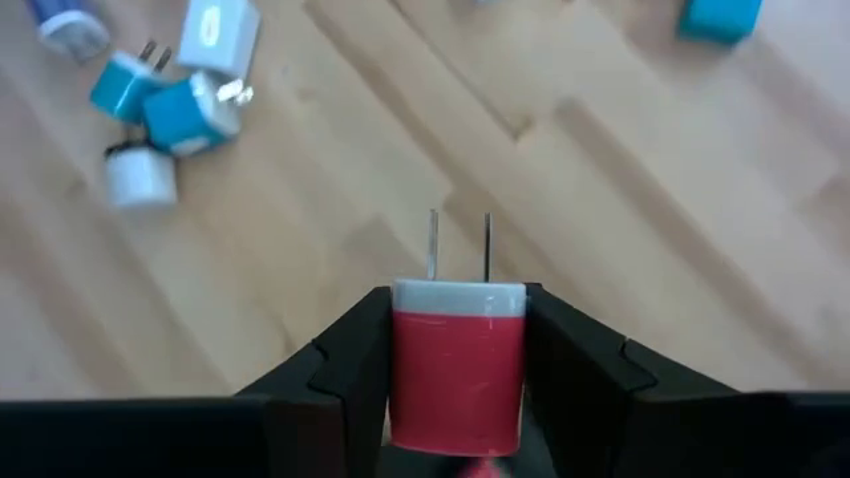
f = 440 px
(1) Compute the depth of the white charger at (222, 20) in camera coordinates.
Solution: 25cm
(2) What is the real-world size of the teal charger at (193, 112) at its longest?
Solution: 7cm
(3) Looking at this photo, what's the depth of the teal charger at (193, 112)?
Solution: 24cm
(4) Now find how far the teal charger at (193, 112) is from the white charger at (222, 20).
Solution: 6cm
